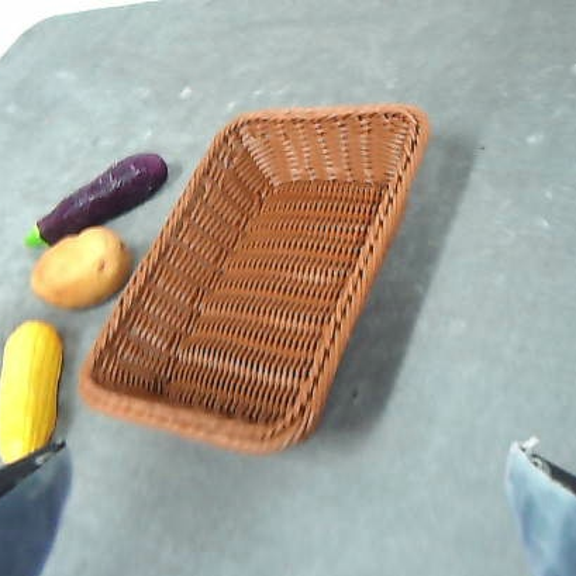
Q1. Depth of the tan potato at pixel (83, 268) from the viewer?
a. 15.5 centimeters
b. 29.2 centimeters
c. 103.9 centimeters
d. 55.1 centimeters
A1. d

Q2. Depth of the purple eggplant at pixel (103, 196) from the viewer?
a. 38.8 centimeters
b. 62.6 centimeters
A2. b

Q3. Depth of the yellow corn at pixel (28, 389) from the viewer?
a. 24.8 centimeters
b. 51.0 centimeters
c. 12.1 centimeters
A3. b

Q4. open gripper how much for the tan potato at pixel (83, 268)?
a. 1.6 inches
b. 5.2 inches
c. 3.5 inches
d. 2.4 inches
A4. c

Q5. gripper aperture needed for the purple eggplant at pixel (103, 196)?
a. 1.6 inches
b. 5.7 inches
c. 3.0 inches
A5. a

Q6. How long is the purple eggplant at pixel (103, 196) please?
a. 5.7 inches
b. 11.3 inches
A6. a

